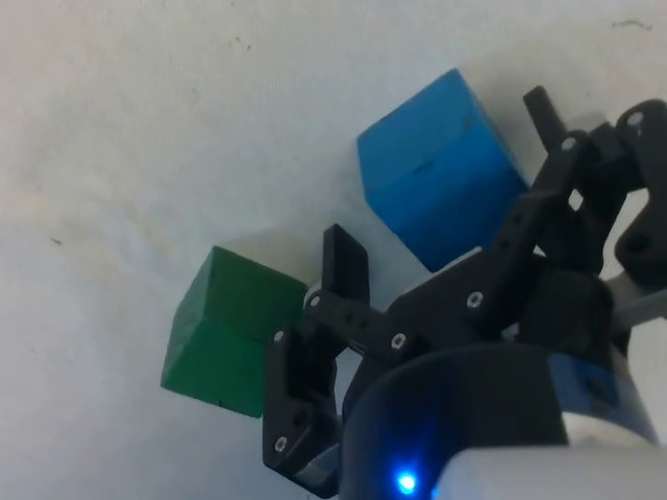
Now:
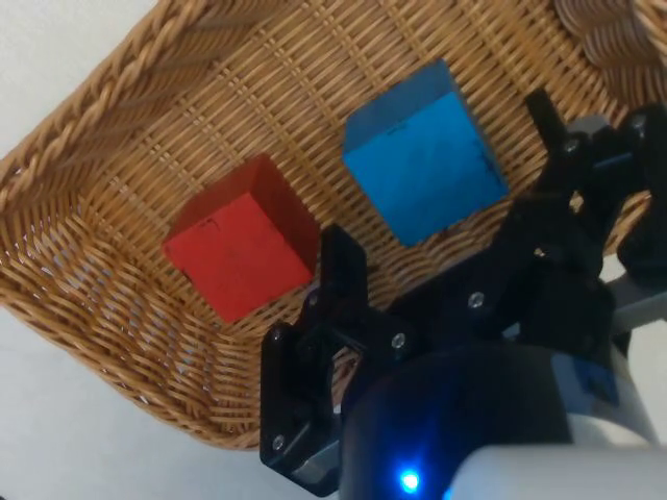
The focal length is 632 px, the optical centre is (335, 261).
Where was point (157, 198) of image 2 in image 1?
out of view
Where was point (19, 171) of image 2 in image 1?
out of view
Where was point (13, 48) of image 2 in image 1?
out of view
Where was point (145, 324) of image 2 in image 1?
out of view
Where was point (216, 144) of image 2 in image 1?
out of view
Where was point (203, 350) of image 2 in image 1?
out of view
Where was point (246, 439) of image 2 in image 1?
out of view
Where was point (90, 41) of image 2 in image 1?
out of view
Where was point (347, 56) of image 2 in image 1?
out of view
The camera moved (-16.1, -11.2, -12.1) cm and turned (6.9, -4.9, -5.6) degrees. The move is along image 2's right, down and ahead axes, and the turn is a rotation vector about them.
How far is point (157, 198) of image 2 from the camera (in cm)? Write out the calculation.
In image 1: out of view, so can't triangulate
Estimated depth ≈ 32.0 cm
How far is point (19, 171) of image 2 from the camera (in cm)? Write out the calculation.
In image 1: out of view, so can't triangulate
Estimated depth ≈ 26.5 cm
